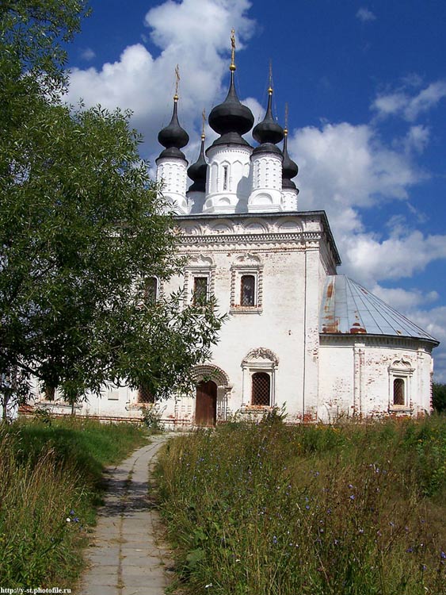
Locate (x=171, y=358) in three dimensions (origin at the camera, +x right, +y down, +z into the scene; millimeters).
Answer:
(-603, 710, 6895)

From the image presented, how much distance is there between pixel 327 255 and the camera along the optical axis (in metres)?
23.6

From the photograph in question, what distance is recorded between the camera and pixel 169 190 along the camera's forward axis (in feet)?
79.4

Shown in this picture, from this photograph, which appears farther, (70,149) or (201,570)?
(70,149)

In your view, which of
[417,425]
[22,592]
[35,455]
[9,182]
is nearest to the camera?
[22,592]

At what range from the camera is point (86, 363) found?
6.52 metres

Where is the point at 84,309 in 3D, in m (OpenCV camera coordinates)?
(-1.52, 0.13, 6.47)

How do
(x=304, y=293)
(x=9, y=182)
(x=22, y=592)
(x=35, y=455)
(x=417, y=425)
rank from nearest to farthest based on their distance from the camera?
(x=22, y=592)
(x=9, y=182)
(x=35, y=455)
(x=417, y=425)
(x=304, y=293)

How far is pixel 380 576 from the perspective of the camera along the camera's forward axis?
3.48m

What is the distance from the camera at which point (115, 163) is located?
6.96 meters

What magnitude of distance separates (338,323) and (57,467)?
1482 cm

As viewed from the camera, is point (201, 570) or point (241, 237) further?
point (241, 237)

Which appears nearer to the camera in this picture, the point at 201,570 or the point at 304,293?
the point at 201,570

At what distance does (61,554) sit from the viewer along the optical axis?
480 centimetres

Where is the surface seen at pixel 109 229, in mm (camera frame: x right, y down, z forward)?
(-1313, -785, 6820)

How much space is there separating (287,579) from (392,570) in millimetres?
667

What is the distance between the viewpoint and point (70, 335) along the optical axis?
6.33m

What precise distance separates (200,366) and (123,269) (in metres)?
14.4

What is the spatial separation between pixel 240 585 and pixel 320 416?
54.1 feet

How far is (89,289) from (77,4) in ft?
13.2

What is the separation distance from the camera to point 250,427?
10109 millimetres

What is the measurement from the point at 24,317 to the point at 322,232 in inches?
626

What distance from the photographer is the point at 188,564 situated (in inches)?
190
